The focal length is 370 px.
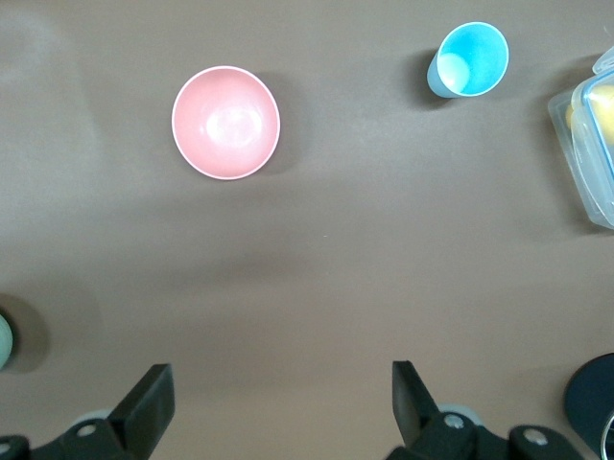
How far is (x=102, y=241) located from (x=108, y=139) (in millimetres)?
152

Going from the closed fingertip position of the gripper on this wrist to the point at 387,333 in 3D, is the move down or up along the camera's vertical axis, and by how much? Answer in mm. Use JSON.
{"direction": "down", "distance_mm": 96}

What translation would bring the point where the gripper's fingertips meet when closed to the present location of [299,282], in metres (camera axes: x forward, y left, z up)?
(0.389, 0.003, -0.016)

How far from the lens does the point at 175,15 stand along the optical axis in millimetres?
491

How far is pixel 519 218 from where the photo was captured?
20.42 inches

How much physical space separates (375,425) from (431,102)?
500 mm

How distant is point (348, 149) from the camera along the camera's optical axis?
0.513m

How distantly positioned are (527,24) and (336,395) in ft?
1.930

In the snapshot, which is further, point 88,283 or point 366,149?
point 88,283

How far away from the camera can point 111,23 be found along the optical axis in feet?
1.632

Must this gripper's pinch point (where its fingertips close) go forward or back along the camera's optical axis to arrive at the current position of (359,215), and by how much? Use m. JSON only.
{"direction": "forward", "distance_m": 0.366}

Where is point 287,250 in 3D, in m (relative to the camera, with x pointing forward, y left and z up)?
(0.545, 0.032, -0.028)

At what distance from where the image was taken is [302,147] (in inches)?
20.32

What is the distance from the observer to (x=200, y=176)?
0.532 m

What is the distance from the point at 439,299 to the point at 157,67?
0.518 metres

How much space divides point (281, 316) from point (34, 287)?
39.3 cm

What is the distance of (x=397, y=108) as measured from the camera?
50.0 cm

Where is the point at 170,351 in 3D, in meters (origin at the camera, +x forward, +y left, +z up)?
(0.588, 0.221, -0.191)

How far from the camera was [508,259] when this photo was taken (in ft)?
1.742

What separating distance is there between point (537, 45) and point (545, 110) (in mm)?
83

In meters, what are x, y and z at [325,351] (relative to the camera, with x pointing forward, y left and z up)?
(0.573, -0.025, -0.185)

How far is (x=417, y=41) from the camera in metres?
0.482

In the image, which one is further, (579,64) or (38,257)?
(38,257)

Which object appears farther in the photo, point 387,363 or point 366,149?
point 387,363

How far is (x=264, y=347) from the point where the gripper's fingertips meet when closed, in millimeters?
435
